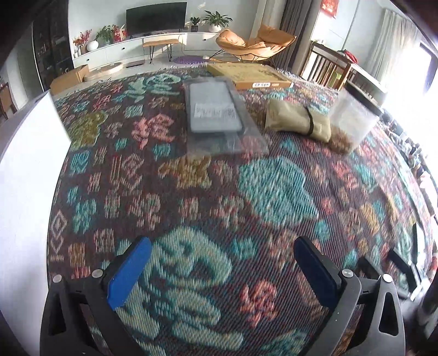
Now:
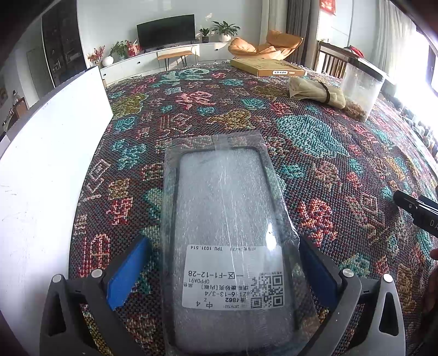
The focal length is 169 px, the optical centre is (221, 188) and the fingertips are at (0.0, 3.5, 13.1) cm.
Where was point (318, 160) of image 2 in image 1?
[277, 230]
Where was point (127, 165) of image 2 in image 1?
[80, 227]
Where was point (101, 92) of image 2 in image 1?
[54, 123]
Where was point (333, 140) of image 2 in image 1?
[303, 196]
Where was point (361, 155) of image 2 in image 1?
[333, 212]
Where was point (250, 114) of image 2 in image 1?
[210, 160]
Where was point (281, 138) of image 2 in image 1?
[239, 200]
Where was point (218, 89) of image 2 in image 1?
[182, 112]
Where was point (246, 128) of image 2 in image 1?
[200, 185]
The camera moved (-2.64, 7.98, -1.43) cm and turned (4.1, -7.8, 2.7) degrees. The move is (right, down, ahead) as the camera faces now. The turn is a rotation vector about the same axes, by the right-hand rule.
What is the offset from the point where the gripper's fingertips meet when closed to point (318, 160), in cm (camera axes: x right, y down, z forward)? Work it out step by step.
Match in image 1: (277, 230)
Lens distortion: too large to triangulate
Depth by eye ≈ 16.1 cm
Right of the camera ≈ 10.5 cm
Down from the camera ≈ -3.1 cm
Offset = (right, down, depth) − fingertips = (10.5, -3.1, 16.1) − (0.0, 3.5, 13.1) = (10.5, -6.6, 3.0) cm
Between the fingers? no
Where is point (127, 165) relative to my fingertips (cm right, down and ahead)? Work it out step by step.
Match in image 1: (80, 227)
Lens distortion: too large to triangulate
Depth by eye ≈ 15.4 cm
Right of the camera ≈ -9.7 cm
Down from the camera ≈ -2.4 cm
Offset = (right, down, depth) − fingertips = (-9.7, -2.4, 15.4) − (0.0, 3.5, 13.1) = (-9.7, -5.9, 2.3) cm
Between the fingers? no
